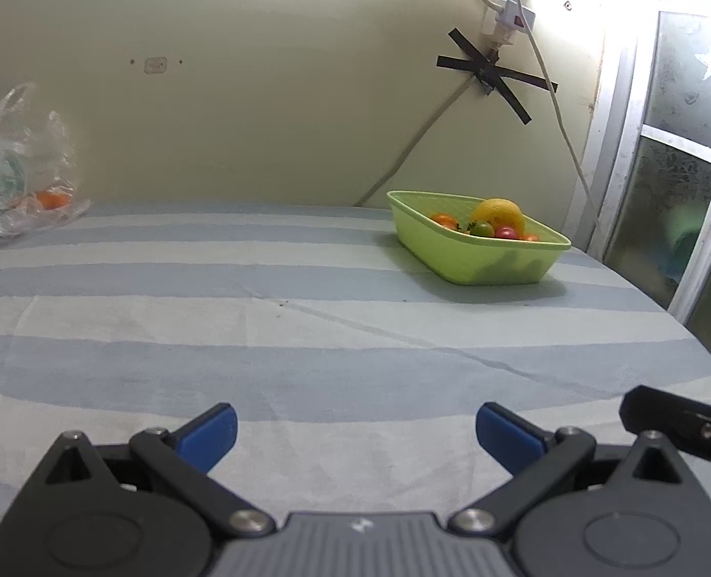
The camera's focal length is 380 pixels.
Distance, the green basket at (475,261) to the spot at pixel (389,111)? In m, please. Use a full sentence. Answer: Measured in 3D, the distance from the green basket at (475,261) to the spot at pixel (389,111) is 0.329 m.
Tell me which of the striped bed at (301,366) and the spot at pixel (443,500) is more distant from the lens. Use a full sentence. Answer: Out of the striped bed at (301,366) and the spot at pixel (443,500), the one further from the camera is the striped bed at (301,366).
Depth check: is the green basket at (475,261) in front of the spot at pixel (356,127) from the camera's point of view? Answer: Yep.
